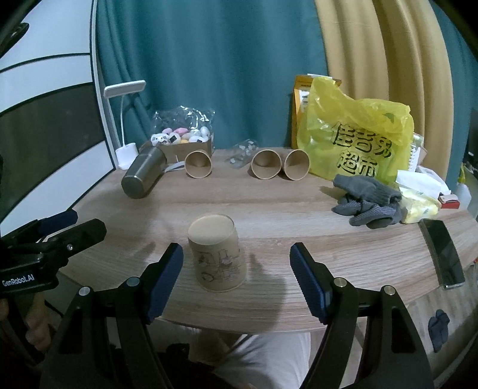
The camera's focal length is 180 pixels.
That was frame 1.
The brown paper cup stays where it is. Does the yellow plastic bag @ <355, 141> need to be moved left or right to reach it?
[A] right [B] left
[B]

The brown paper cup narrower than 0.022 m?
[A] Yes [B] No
[B]

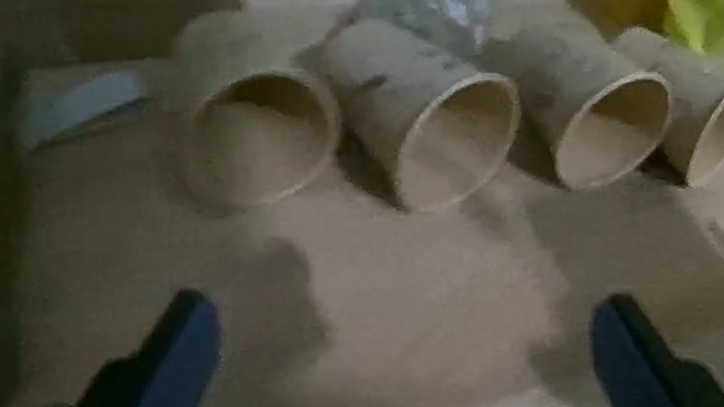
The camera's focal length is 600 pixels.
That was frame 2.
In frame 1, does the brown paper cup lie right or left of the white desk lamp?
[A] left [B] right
[B]

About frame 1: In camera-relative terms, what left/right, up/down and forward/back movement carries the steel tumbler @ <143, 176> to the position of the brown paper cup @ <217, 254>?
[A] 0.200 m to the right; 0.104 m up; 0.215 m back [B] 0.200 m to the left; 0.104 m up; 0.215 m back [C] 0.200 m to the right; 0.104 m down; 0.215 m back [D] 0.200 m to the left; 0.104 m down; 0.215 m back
[C]

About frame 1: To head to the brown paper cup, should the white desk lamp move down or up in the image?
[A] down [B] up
[A]

